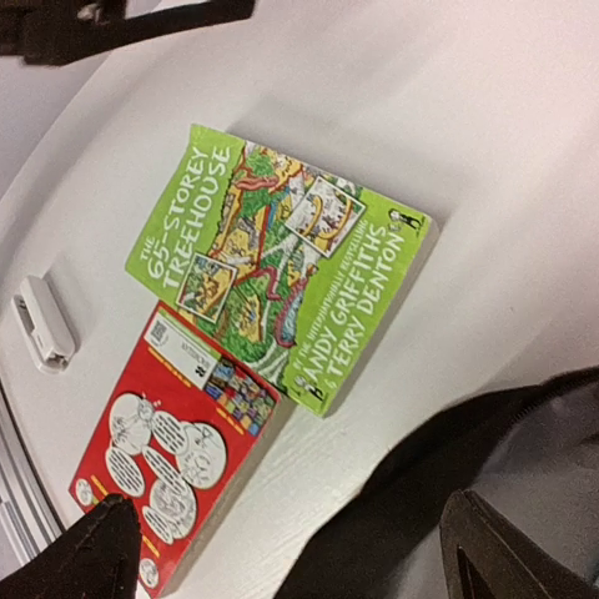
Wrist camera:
The book at (291, 262) lies roughly 188 millimeters from the fingertips.
The gripper's remaining advance to be level with the bag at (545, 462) is 68 millimeters.
The lateral shift required before the jaws line up with the bag is 129 millimeters right.
